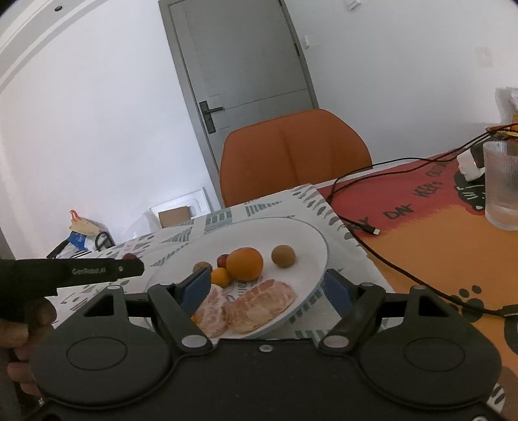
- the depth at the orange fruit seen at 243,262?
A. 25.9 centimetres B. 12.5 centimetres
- A. 25.9 centimetres
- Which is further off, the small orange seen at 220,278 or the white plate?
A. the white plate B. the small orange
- A. the white plate
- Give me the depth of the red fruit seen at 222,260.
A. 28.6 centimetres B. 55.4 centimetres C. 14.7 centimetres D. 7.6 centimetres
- A. 28.6 centimetres
